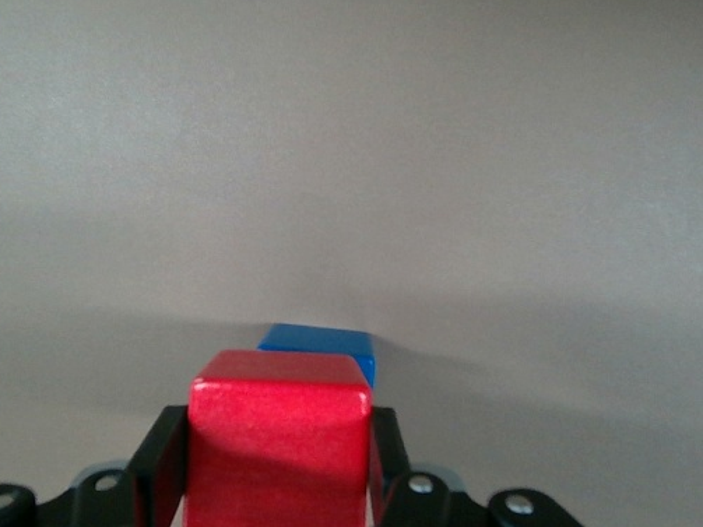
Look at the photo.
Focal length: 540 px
Give a pixel on the red block, and its distance along the optical axis in m. (Use "absent" if it's out of view.) -> (280, 468), 0.15m
what is distance between the spot at (586, 4) and the spot at (372, 266)
In m, please. A rough figure will do. -> 0.16m
What is the Euclidean distance between the spot at (235, 506) and the spot at (164, 420)? In m, please. A rough figure will do. -> 0.03m
